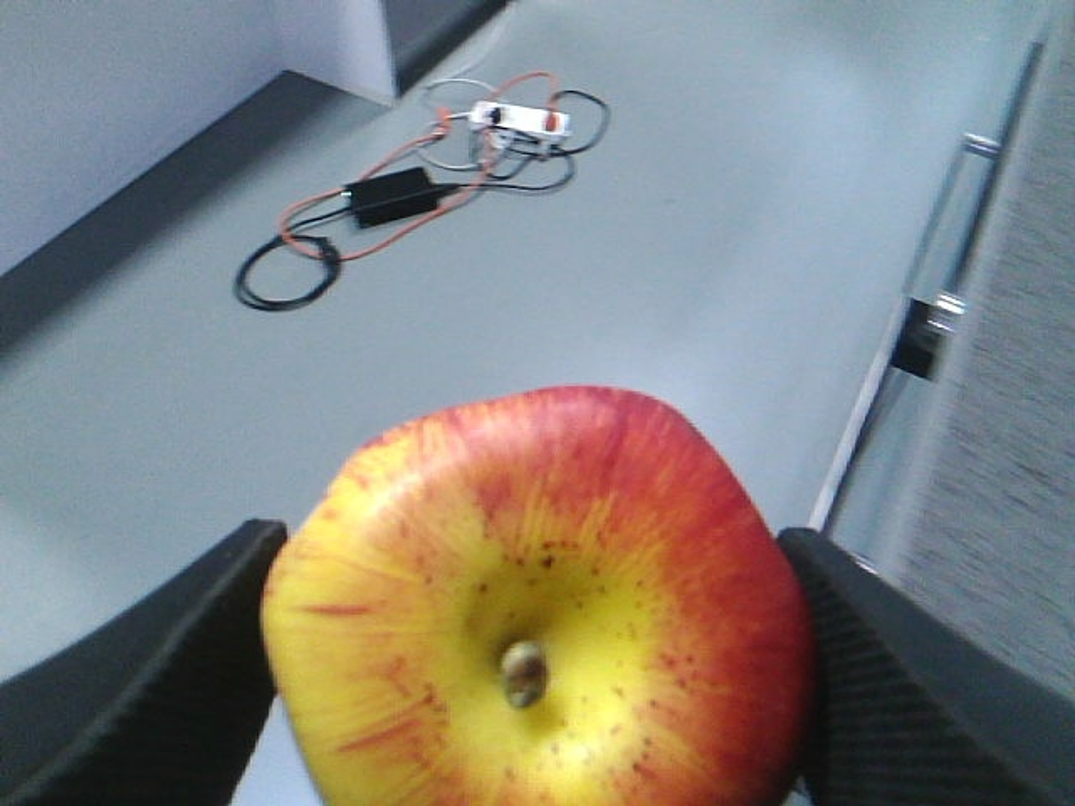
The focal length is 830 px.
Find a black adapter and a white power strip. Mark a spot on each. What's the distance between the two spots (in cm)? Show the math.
Black adapter: at (400, 193), depth ≈ 168.2 cm
White power strip: at (543, 125), depth ≈ 187.1 cm
Offset across the image ≈ 35.1 cm
Depth offset = 187.1 - 168.2 = 18.9 cm
Total distance = √(offset across the image² + depth offset²) = √(35.1² + 18.9²) = 39.9 cm
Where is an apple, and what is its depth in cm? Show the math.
Location: (534, 600)
Opposite edges: (264, 596), (802, 596)
Apparent span = 802 - 264 = 538 px
True span ≈ 6.5 cm
Distance = focal length · true span / apparent span = 830 · 6.5 / 538 = 10.0 cm
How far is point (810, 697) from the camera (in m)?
0.10
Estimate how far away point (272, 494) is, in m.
1.30
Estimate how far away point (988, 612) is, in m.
0.31
